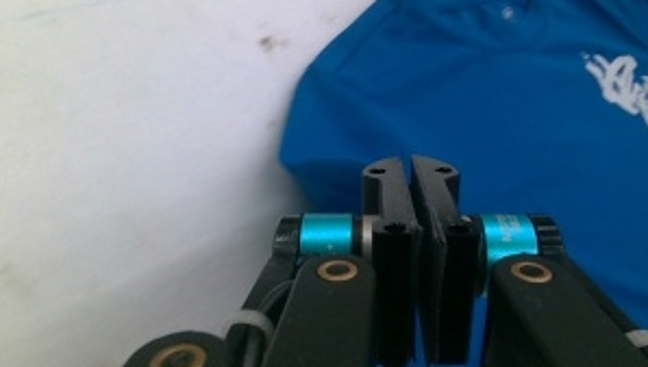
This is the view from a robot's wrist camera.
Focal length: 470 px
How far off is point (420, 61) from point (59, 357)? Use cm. Around 19.7 centimetres.
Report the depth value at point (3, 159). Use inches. Around 6.0 inches.
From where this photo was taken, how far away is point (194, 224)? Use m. Around 0.163 metres.
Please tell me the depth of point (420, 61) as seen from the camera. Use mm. Around 242 millimetres.
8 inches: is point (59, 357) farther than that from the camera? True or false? False.
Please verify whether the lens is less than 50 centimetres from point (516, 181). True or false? True.
